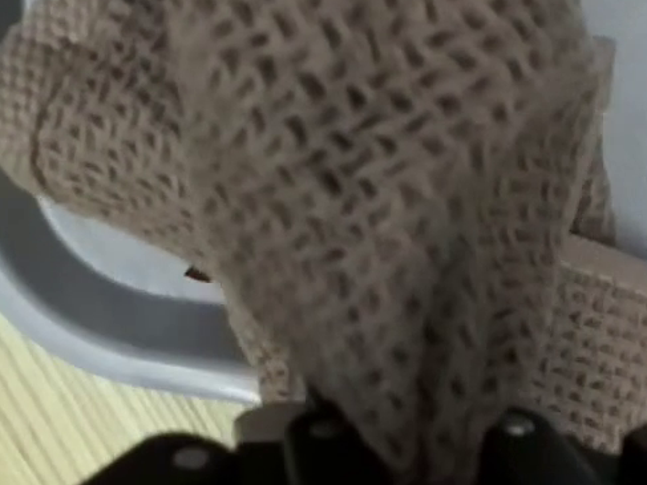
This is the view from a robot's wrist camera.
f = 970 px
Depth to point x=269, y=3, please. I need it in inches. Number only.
5.2
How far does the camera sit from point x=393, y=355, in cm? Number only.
13.1
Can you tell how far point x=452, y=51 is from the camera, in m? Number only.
0.134
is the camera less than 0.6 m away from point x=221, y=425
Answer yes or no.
yes
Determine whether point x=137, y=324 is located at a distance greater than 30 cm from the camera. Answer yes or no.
no
